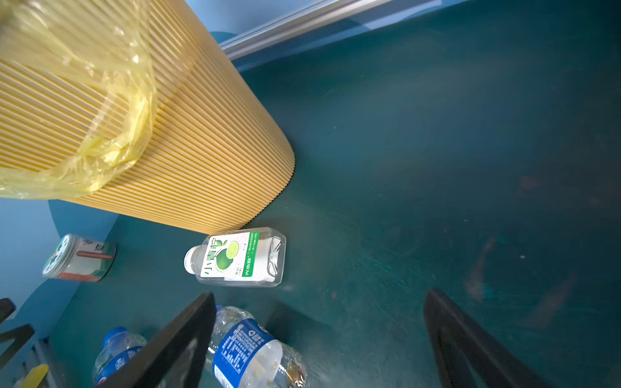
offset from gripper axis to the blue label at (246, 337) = Left by 65 mm / down by 147 mm.
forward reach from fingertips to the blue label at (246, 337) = 68 mm.
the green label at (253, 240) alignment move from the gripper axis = Left by 75 mm / down by 108 mm.
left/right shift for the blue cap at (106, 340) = Left by 311 mm.
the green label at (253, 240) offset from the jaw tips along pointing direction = 159 mm.
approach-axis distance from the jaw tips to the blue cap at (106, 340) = 133 mm.
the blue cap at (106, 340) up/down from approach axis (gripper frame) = Down by 268 mm.
